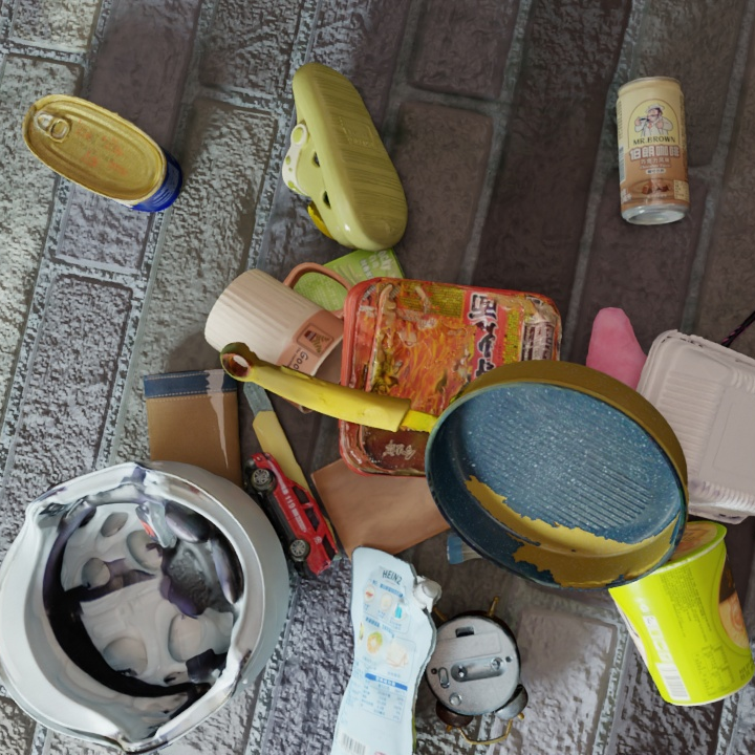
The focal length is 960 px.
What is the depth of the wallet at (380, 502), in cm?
86.1
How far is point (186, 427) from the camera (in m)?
0.86
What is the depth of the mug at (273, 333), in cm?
82.2
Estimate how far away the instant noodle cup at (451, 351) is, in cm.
81.5
